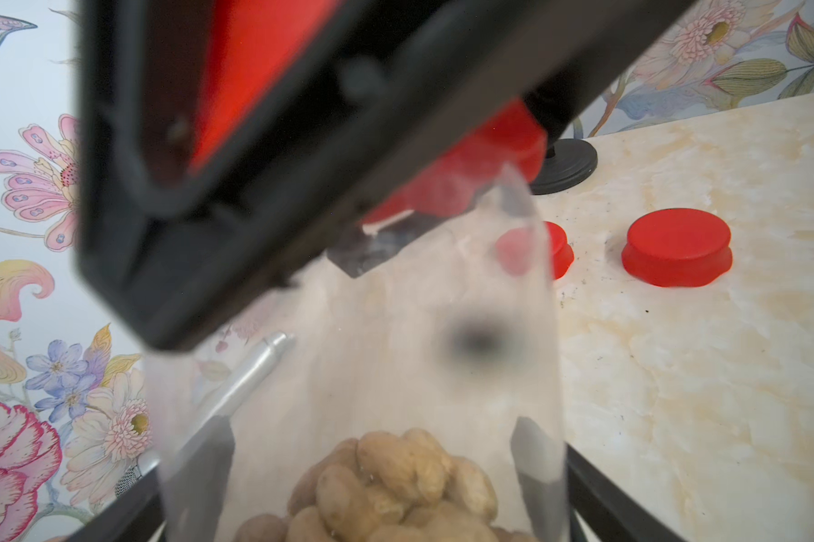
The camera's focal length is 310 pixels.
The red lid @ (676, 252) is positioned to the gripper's right.
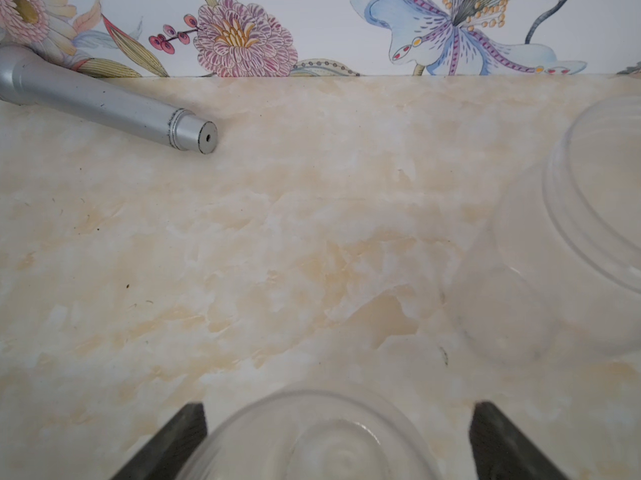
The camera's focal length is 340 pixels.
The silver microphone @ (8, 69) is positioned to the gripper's left.
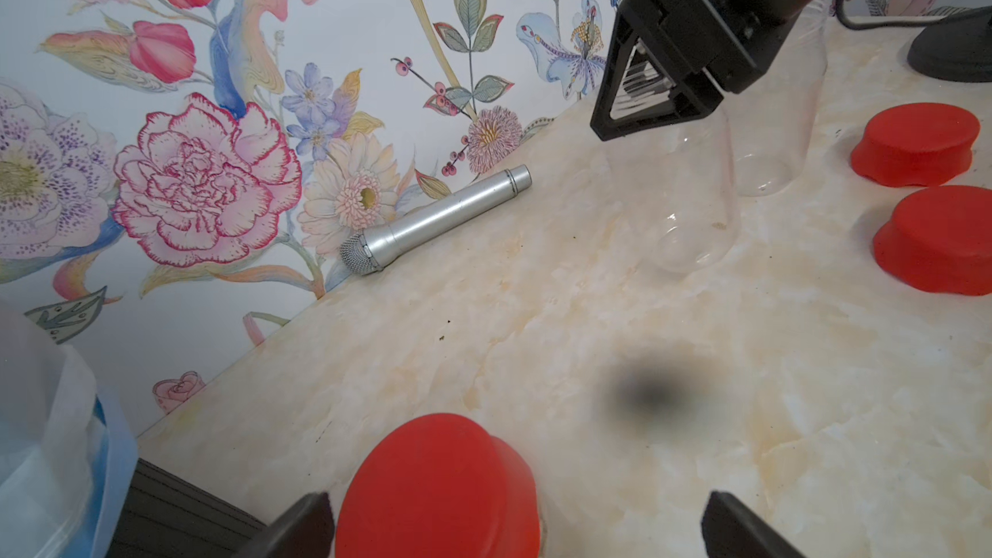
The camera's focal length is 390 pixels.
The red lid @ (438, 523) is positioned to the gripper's left.
